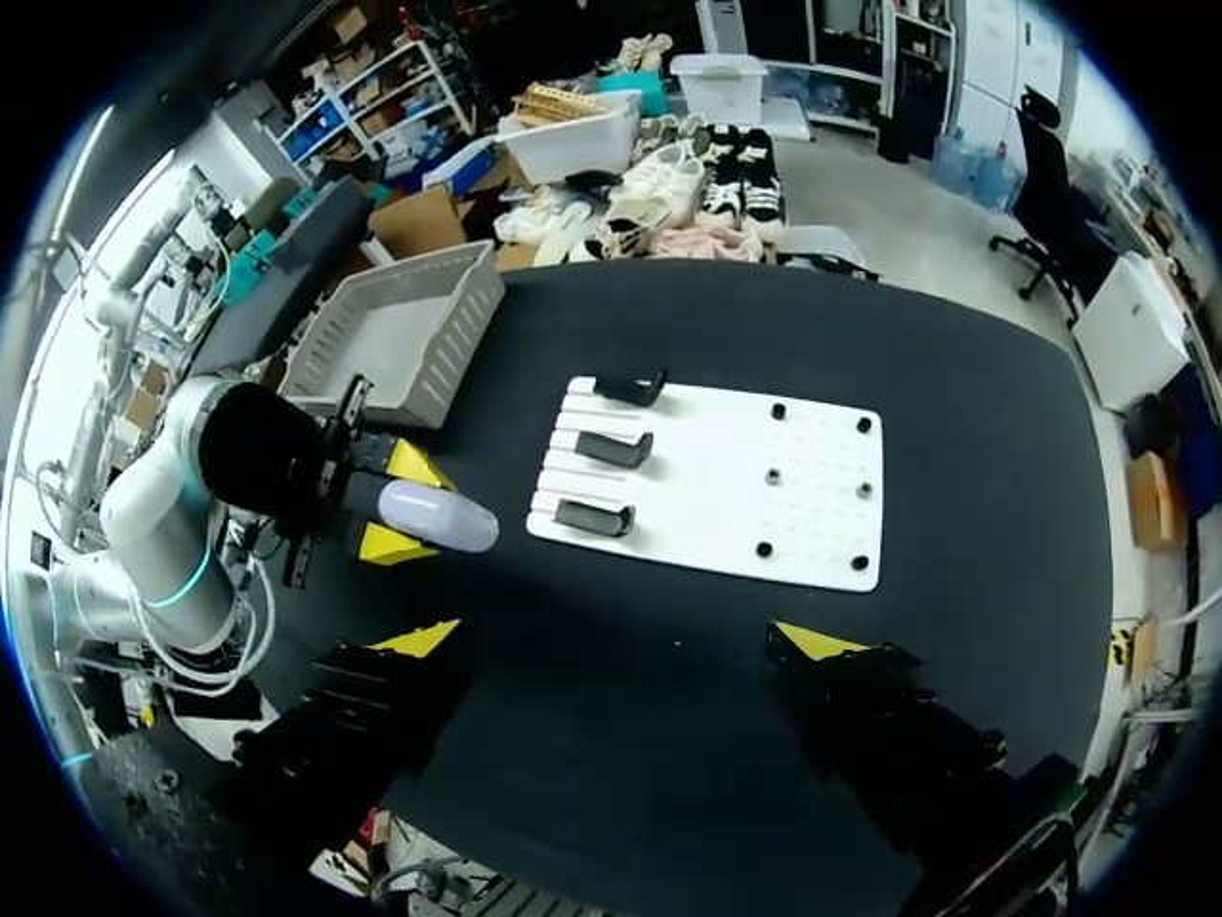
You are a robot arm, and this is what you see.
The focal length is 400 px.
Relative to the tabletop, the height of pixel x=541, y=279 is 0.0cm.
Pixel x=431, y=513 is 19.7cm above the tabletop.
